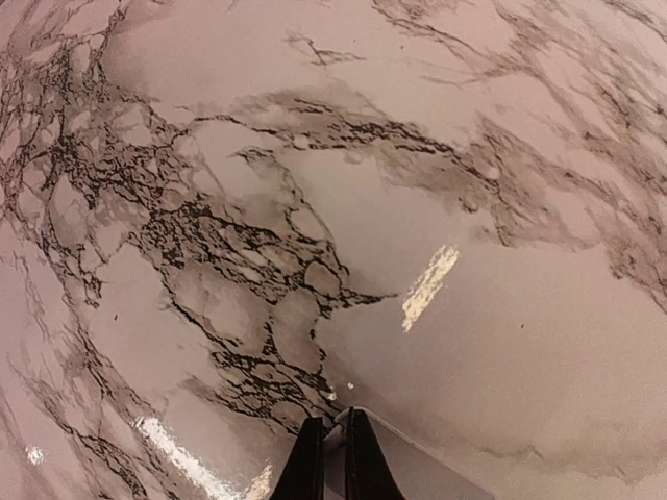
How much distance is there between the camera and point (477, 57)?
0.121 m

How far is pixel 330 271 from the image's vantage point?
0.110m

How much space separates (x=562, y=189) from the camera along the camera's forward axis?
4.14 inches

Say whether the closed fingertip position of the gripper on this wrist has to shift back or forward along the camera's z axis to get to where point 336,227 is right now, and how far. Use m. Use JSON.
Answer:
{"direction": "forward", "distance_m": 0.019}

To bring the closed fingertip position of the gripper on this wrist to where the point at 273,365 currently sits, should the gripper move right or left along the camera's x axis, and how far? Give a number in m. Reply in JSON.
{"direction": "left", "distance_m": 0.018}

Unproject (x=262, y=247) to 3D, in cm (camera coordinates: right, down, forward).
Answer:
(-2.0, 0.0, 11.5)

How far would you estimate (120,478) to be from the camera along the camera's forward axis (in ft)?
0.337

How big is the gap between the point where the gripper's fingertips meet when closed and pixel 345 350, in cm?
2.3

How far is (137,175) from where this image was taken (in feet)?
0.423

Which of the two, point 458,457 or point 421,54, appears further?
point 421,54

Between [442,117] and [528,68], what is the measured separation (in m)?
0.049

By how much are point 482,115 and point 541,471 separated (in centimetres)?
12.4

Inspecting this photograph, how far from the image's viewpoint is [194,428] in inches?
4.11

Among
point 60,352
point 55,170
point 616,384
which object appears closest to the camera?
point 616,384

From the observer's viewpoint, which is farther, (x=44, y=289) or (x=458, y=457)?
(x=44, y=289)

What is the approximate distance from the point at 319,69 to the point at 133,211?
0.091 meters

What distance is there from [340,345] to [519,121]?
0.330ft

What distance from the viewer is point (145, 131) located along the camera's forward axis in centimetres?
13.3

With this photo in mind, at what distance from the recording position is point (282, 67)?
5.14 inches

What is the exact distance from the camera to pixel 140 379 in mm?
111

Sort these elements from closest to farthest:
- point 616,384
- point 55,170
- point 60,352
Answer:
point 616,384, point 60,352, point 55,170

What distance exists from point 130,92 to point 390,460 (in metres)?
0.183

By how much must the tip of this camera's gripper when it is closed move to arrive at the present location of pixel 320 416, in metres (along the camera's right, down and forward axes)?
(-0.004, 0.000, 0.007)

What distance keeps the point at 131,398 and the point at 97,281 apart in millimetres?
47

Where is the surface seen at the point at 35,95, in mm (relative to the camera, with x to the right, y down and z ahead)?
(-179, -94, 158)

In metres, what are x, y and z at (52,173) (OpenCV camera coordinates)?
(-0.134, -0.036, 0.138)

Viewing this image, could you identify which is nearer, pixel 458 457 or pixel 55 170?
pixel 458 457
